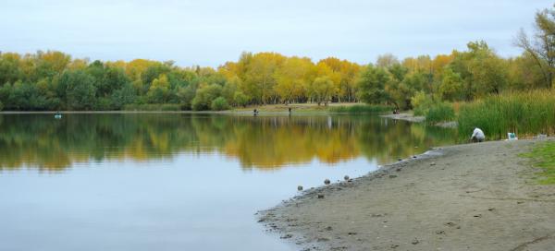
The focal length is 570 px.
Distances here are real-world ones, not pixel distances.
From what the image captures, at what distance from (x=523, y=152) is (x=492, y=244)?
9.53 metres

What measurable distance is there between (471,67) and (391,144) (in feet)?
162

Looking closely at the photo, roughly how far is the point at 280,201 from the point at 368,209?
334cm

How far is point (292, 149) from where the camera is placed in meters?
29.5

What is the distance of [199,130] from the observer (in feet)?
159

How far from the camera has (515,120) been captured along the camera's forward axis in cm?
2566

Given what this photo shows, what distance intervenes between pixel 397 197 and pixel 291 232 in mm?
3024

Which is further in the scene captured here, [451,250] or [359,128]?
[359,128]

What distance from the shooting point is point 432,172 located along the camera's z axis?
16328 mm

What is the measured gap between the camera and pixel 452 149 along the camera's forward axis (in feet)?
78.1

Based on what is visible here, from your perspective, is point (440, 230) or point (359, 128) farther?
point (359, 128)

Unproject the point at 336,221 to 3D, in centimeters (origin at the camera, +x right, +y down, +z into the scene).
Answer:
(112, 184, 1088)

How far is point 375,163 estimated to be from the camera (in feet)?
74.6

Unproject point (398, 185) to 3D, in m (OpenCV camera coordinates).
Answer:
(3.02, 1.52, 14.31)

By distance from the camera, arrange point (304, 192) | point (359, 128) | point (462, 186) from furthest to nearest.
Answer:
point (359, 128), point (304, 192), point (462, 186)

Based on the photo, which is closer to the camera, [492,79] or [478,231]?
[478,231]

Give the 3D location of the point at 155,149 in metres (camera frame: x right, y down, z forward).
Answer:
(-6.40, 1.29, 30.06)

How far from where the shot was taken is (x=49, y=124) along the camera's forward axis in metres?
63.8

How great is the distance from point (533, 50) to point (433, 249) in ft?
204

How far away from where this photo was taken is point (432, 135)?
37.8 m

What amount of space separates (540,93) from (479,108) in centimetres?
326

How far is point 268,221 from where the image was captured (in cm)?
1194

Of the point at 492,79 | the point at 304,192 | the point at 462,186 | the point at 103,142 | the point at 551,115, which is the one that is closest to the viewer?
the point at 462,186
